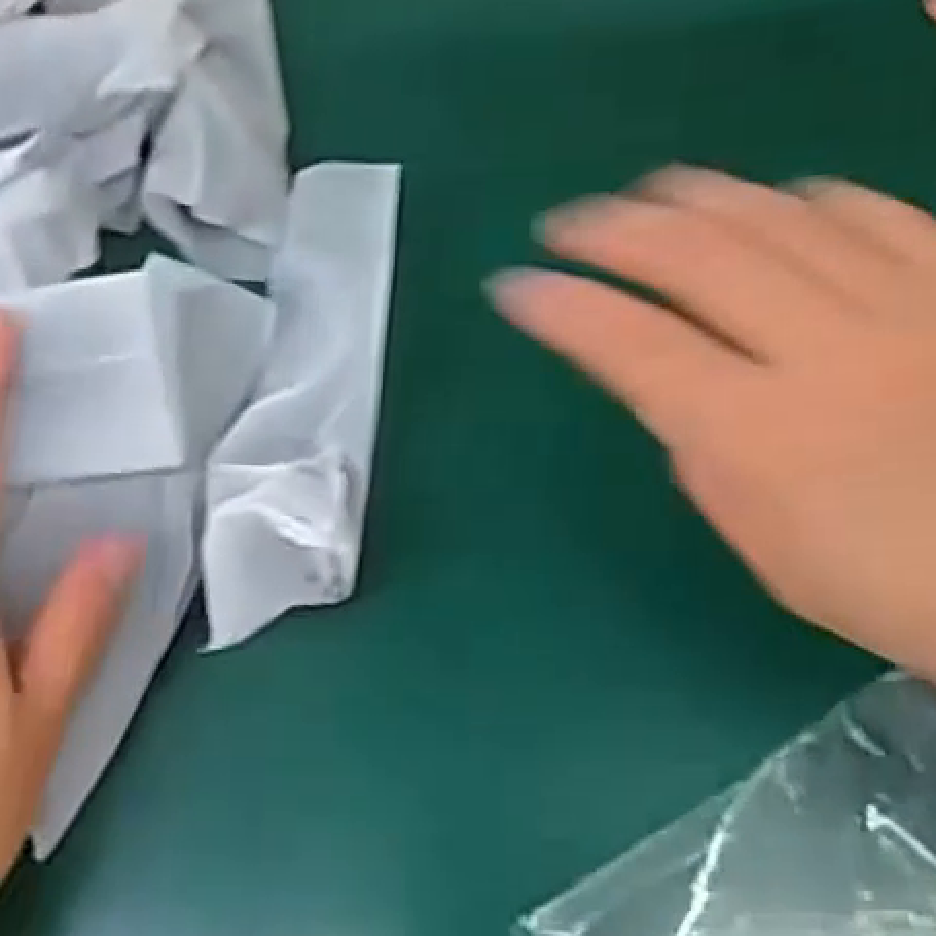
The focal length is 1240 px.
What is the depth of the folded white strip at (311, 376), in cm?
34.5
